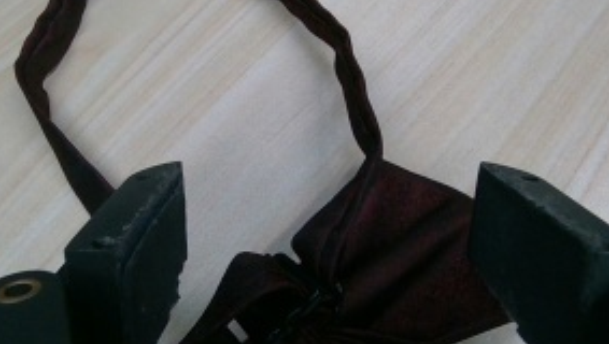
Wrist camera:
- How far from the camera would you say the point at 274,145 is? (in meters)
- 0.151 m
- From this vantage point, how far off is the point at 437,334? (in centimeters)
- 11.6 cm
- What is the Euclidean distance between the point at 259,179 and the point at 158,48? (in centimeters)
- 6.5 cm
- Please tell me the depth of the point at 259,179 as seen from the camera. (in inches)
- 5.8 in
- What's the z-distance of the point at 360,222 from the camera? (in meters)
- 0.123 m
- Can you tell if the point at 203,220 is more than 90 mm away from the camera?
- yes
